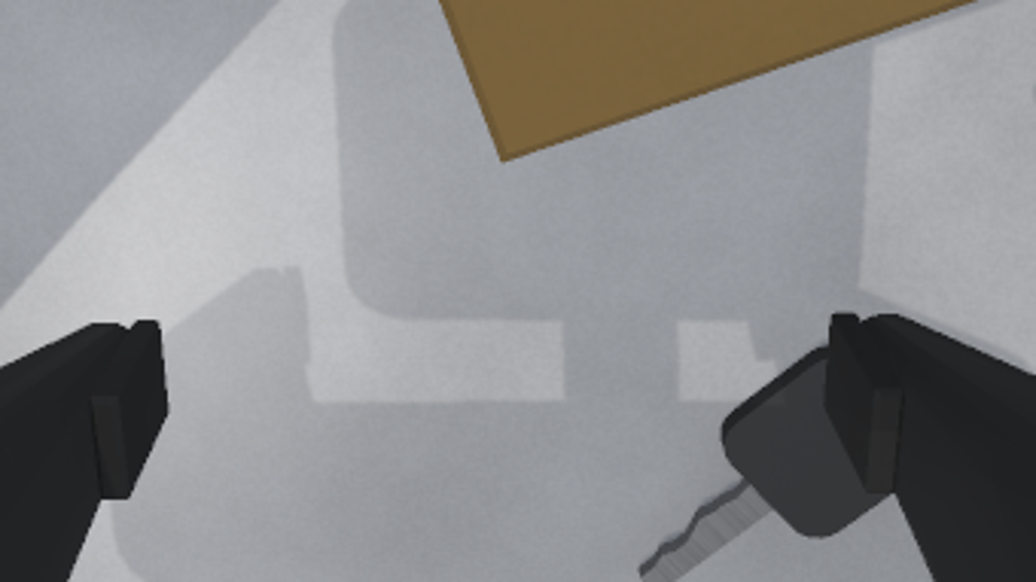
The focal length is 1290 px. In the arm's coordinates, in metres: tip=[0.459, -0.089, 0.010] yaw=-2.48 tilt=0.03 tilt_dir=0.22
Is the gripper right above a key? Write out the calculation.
Key: pixel (775, 473)
Where the gripper would land: (505, 157)
Gap right in the picture ≈ 0.039 m
Gap up in the picture ≈ -0.047 m
Picture right, in the arm's axes = (cos(yaw), sin(yaw)) = (cos(-2.48), sin(-2.48)) = (-0.789, -0.614)
Picture up, in the arm's axes = (-sin(yaw), cos(yaw)) = (0.614, -0.789)
Move = gap right * picture right + gap up * picture up = 0.039 * (-0.789, -0.614) + (-0.047) * (0.614, -0.789) = (-0.060, 0.013) m
Target = tip + move = (0.459, -0.089) + (-0.060, 0.013) = (0.399, -0.076) m
Length of the move = sqrt((-0.060)^2 + 0.013^2) = 0.061 m
Lined up (within 0.02 m)? 0.061 >= 0.02, so no
